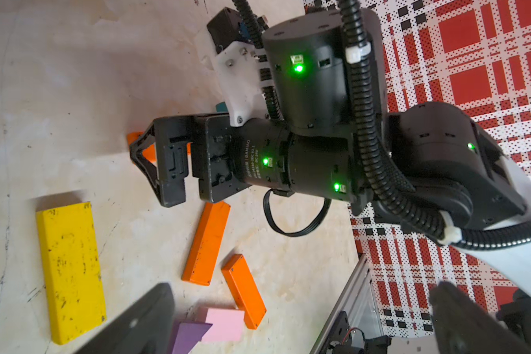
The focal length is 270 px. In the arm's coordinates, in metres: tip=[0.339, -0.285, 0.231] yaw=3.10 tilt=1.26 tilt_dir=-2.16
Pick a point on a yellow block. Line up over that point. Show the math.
Yellow block: pixel (65, 223)
Where the gripper would land: (66, 296)
Error right in the picture ≈ -0.017 m
Error up in the picture ≈ 0.044 m
Picture right, in the arm's axes = (cos(yaw), sin(yaw)) = (cos(3.10), sin(3.10)) = (-0.999, 0.042)
Picture up, in the arm's axes = (-sin(yaw), cos(yaw)) = (-0.042, -0.999)
Move = error right × picture right + error up × picture up = -0.017 × (-0.999, 0.042) + 0.044 × (-0.042, -0.999) = (0.015, -0.045) m
Target = tip + move = (0.339, -0.285) + (0.015, -0.045) = (0.354, -0.330) m
Distance to move = √(0.015² + (-0.045)²) = 0.047 m
Lined up to begin with (within 0.02 m)? 0.047 ≥ 0.02, so no
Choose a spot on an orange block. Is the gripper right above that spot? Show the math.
Orange block: pixel (235, 271)
Where the gripper would land: (66, 296)
Error right in the picture ≈ 0.168 m
Error up in the picture ≈ 0.025 m
Picture right, in the arm's axes = (cos(yaw), sin(yaw)) = (cos(3.10), sin(3.10)) = (-0.999, 0.042)
Picture up, in the arm's axes = (-sin(yaw), cos(yaw)) = (-0.042, -0.999)
Move = error right × picture right + error up × picture up = 0.168 × (-0.999, 0.042) + 0.025 × (-0.042, -0.999) = (-0.169, -0.018) m
Target = tip + move = (0.339, -0.285) + (-0.169, -0.018) = (0.170, -0.303) m
Distance to move = √((-0.169)² + (-0.018)²) = 0.170 m
Lined up (within 0.02 m)? 0.170 ≥ 0.02, so no
